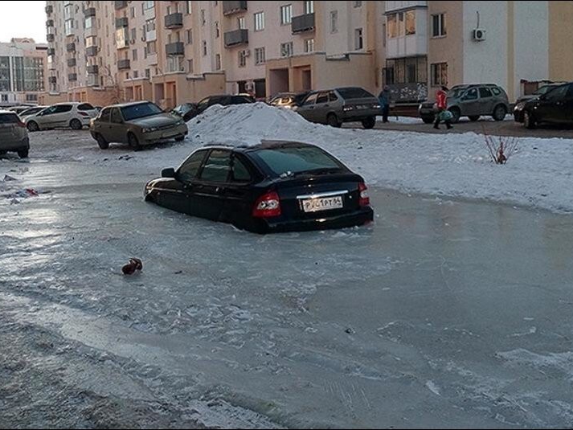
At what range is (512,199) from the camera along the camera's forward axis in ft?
33.7

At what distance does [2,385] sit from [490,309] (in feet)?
12.4

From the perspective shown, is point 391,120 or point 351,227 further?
point 391,120

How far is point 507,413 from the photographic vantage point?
4.15 meters

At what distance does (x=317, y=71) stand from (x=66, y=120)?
76.1 ft

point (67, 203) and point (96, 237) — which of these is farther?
point (67, 203)

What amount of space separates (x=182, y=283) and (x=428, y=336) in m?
2.69

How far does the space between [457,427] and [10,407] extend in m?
2.51

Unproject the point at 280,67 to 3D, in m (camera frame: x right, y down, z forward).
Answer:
(-0.17, -3.92, 20.03)

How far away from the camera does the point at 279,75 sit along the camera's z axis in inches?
887

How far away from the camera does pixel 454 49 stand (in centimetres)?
775

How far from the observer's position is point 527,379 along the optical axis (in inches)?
185

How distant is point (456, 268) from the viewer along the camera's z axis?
293 inches

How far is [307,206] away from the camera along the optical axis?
9106 millimetres

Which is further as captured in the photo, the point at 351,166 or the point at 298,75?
the point at 298,75

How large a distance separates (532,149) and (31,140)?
27.7 metres

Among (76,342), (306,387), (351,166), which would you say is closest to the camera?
(306,387)

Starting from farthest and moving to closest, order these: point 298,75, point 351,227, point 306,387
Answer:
point 298,75 → point 351,227 → point 306,387

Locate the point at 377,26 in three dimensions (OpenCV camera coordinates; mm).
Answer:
(1459, -3022, 12100)

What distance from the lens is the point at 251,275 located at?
7.60m

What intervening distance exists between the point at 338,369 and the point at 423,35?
411cm

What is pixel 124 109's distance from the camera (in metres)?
25.2

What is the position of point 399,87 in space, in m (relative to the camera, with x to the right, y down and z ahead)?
(1.83, -2.08, 12.25)
